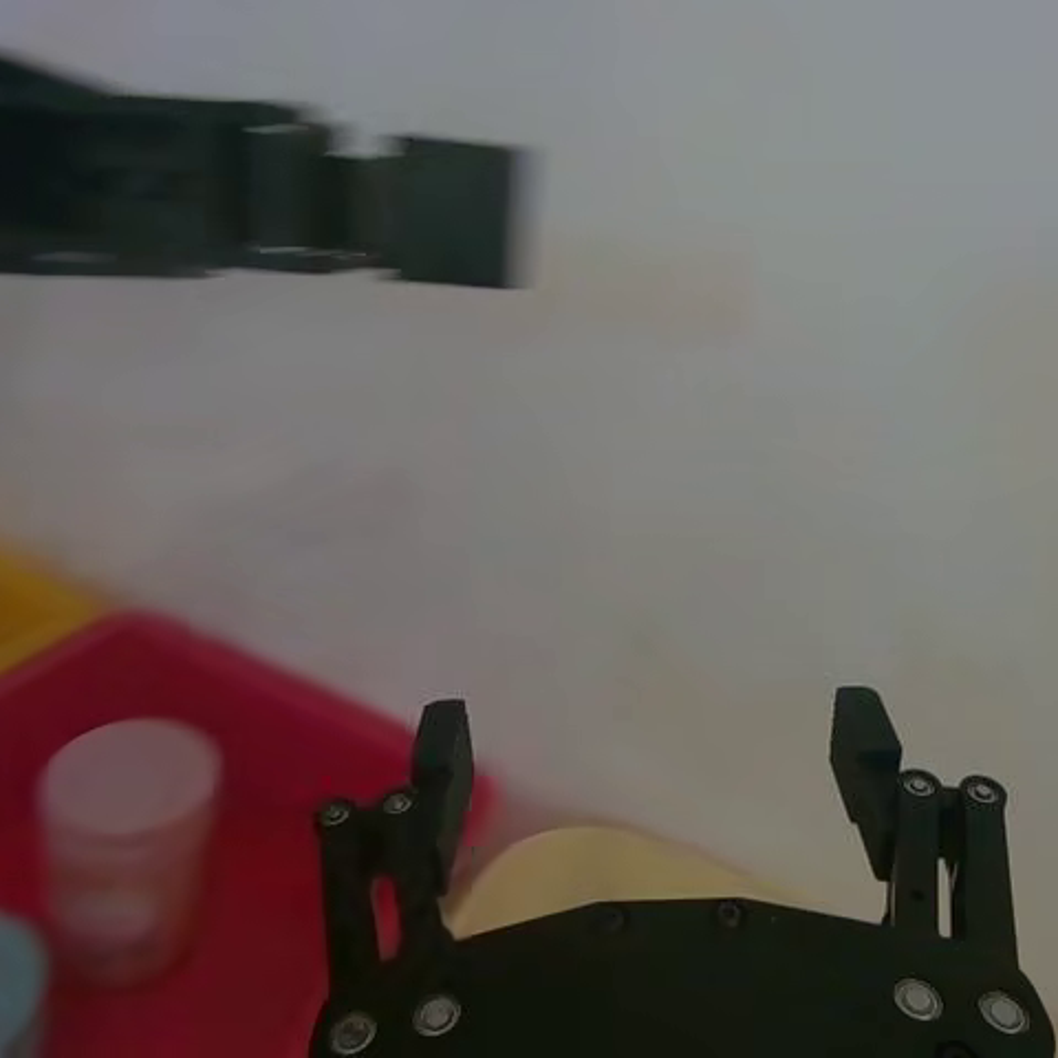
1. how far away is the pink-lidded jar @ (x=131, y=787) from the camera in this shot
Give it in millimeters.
268 mm.
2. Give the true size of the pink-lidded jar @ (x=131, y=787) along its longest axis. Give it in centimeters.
My estimate is 8.9 cm.
